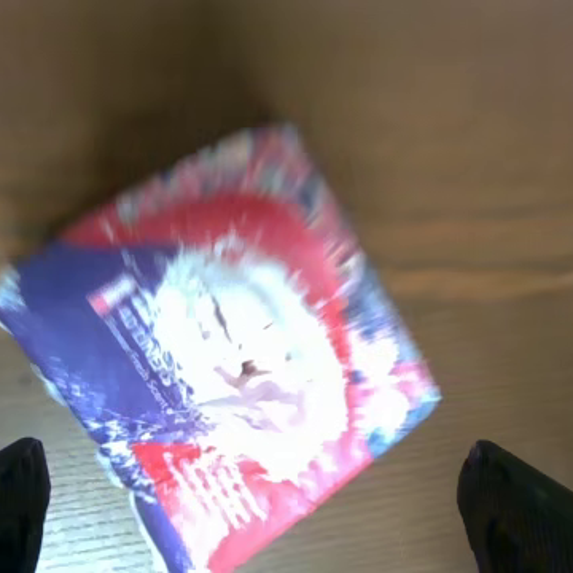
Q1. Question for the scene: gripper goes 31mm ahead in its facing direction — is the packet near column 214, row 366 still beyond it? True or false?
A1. true

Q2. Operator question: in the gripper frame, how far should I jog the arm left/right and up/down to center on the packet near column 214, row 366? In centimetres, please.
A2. Move 1.1cm to the left and 2.3cm down.

